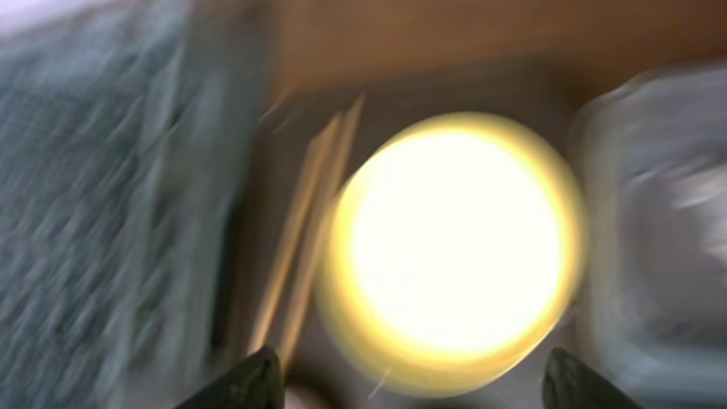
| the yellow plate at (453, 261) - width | 22.3cm |
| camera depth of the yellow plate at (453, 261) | 31.3cm |
